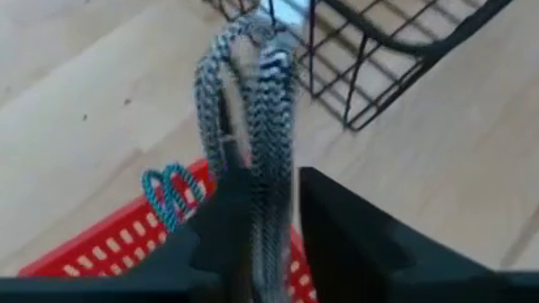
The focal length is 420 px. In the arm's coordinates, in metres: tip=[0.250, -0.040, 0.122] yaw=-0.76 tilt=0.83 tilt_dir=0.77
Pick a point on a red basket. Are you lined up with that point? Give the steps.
Red basket: pixel (119, 240)
Going straight down, the gripper lands at: (271, 181)
Offset right in the picture ≈ -0.057 m
Offset up in the picture ≈ 0.001 m
Picture right, in the arm's axes = (cos(yaw), sin(yaw)) = (cos(-0.76), sin(-0.76)) = (0.725, -0.689)
Picture up, in the arm's axes = (-sin(yaw), cos(yaw)) = (0.689, 0.725)
Move = offset right * picture right + offset up * picture up = -0.057 * (0.725, -0.689) + 0.001 * (0.689, 0.725) = (-0.041, 0.040) m
New position = tip + move = (0.250, -0.040) + (-0.041, 0.040) = (0.209, 0.000) m
Length of the move = sqrt((-0.041)^2 + 0.040^2) = 0.057 m
Lined up (within 0.02 m)? 0.057 >= 0.02, so no
